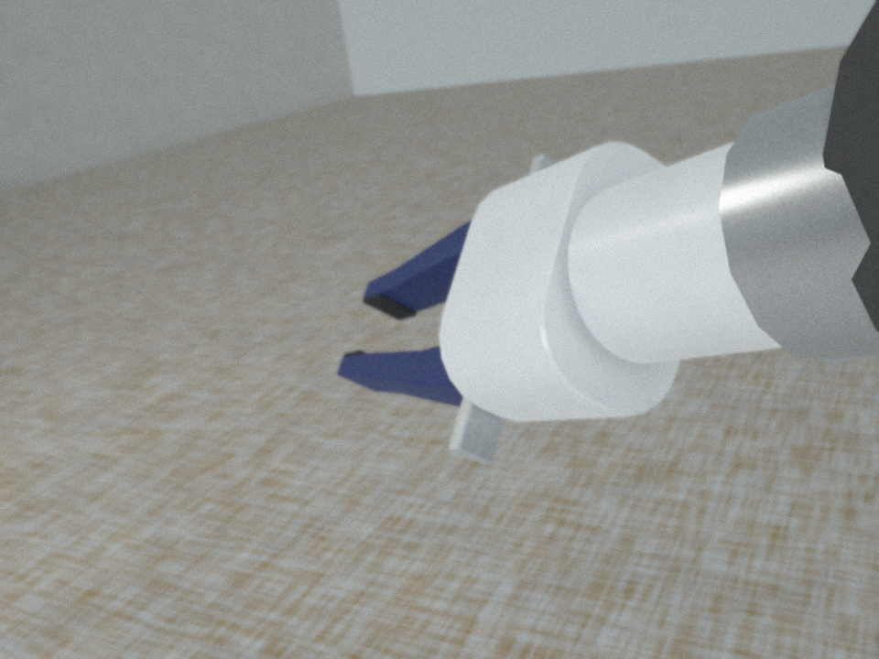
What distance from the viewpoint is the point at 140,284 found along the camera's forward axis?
5.702ft

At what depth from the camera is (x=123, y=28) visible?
393.4 cm

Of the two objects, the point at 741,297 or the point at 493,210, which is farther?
the point at 493,210

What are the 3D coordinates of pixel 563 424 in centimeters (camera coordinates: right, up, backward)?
(13.2, -10.1, -91.6)

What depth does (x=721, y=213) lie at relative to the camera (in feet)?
0.568

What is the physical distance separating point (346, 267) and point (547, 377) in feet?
4.700

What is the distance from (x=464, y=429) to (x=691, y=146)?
7.209ft

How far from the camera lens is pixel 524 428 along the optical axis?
3.013ft

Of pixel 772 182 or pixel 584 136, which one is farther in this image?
pixel 584 136

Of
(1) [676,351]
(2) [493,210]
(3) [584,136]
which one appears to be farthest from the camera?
(3) [584,136]

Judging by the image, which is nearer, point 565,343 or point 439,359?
point 565,343

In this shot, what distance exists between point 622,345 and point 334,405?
851 mm

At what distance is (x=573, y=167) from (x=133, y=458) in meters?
0.869

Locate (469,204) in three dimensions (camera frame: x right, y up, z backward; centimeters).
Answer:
(6.9, 29.2, -200.6)

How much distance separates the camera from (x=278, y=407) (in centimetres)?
106.2

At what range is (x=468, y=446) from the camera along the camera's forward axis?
0.846 ft

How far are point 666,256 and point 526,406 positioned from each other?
0.070 m

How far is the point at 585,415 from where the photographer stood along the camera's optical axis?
23.6 centimetres

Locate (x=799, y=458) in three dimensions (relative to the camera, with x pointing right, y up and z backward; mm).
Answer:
(330, -118, -789)

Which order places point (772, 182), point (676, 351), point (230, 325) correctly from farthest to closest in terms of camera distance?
point (230, 325) → point (676, 351) → point (772, 182)

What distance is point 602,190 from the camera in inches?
8.93

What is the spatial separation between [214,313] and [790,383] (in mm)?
944

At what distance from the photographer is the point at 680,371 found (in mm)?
998
